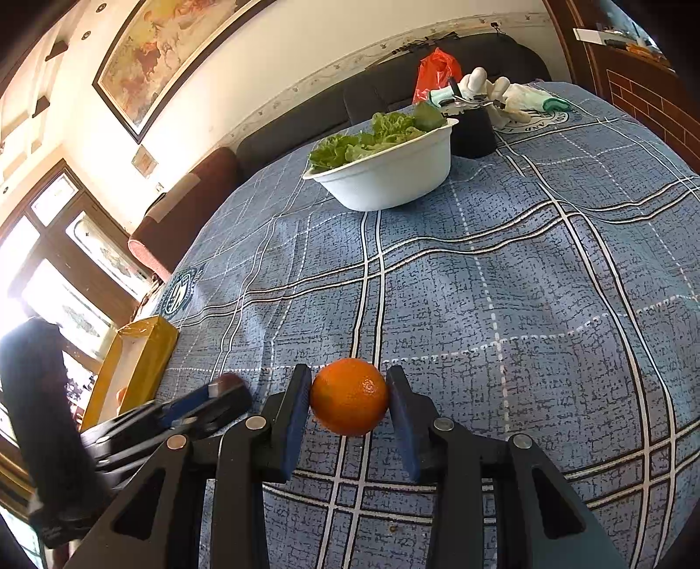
Along the camera's viewing axis, the orange at 350,403 is 10.1 cm out.
Comparing the bowl at 385,175 and the surface at 382,468, the more distant object is the bowl at 385,175.
The vector from the surface at 504,411 to the orange at 350,403 has a length of 7.0 cm.
Between the surface at 118,278 and the black cup at 473,131, the lens is nearest to the black cup at 473,131.
The surface at 156,310 is at a depth of 43.6 cm.
The surface at 433,385 is more remote from the camera than the surface at 504,411 by 2.7 cm.
The range from the camera to the surface at 394,443 is 11.7 cm.
